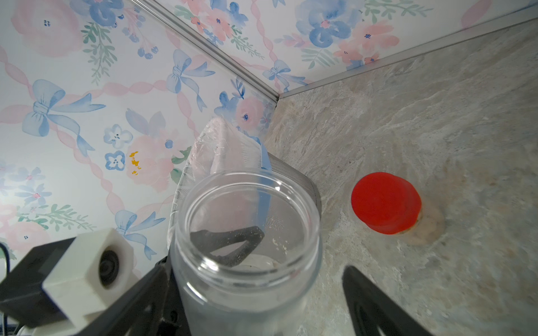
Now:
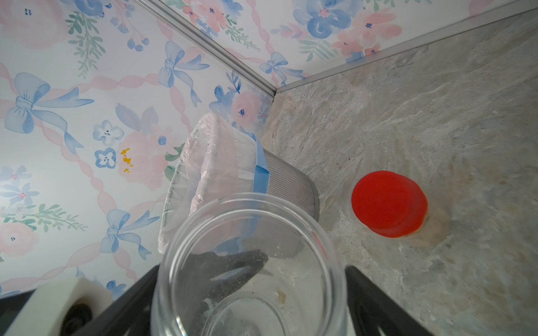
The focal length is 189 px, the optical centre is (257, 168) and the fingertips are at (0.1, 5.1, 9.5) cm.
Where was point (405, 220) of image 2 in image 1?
[400, 216]
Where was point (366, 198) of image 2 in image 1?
[364, 196]
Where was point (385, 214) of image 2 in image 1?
[381, 211]
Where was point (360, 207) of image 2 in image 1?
[358, 205]
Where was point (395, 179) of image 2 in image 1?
[391, 179]
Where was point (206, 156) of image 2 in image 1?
[215, 158]
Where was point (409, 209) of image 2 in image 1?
[404, 206]
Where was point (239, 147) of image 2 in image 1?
[245, 150]
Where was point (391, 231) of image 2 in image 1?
[387, 228]
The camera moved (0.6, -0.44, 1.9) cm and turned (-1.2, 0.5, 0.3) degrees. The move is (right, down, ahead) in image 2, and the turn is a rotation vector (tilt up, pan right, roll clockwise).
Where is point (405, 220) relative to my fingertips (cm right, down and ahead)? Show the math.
Same point in image 1: (400, 216)
Lens distortion: small
With the camera's turn undone = (400, 216) rotated by (1.2, -0.5, -0.3) degrees = (397, 211)
Parallax in y = 211 - 220 = -9 px, too small to triangulate
Estimated depth ~ 19.7 cm
Right of the camera ~ 15.5 cm
Down from the camera ~ 5.1 cm
Offset = (right, down, depth) - fingertips = (15.5, 5.1, 19.7) - (0.1, 5.1, 9.5) = (15.4, 0.0, 10.2) cm
Would the fingertips close on that exact spot? no
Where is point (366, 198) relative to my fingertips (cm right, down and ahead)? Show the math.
Same point in image 1: (364, 196)
Lens distortion: small
With the camera's turn undone = (364, 196) rotated by (1.2, -0.5, -0.3) degrees = (362, 191)
Parallax in y = 191 - 198 = -7 px, too small to triangulate
Estimated depth ~ 23.0 cm
Right of the camera ~ 13.4 cm
Down from the camera ~ 3.4 cm
Offset = (right, down, depth) - fingertips = (13.4, 3.4, 23.0) - (0.1, 5.1, 9.5) = (13.3, -1.7, 13.5) cm
Would the fingertips close on that exact spot? no
